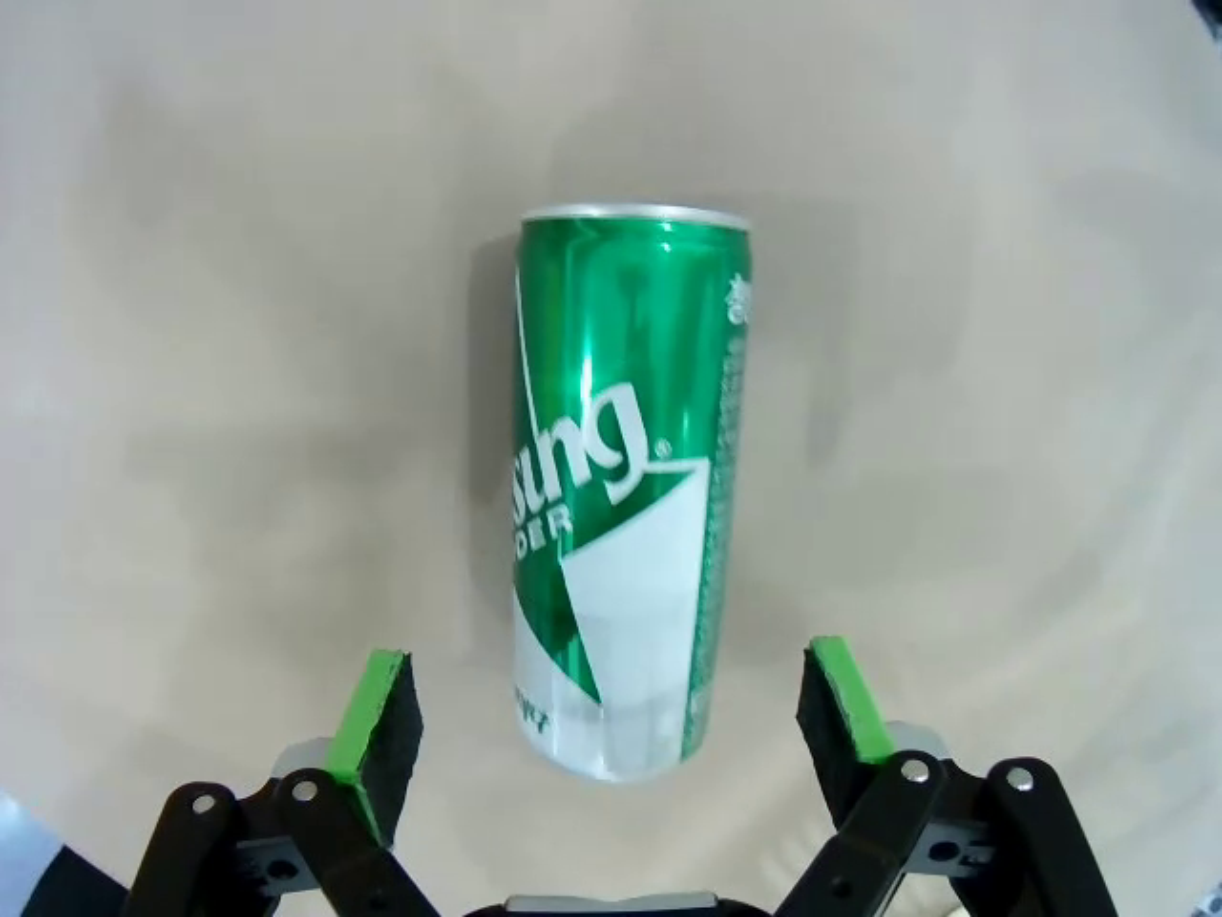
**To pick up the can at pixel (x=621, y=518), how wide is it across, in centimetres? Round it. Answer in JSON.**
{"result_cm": 5}

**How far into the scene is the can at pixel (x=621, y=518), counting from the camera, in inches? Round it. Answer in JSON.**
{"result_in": 5}

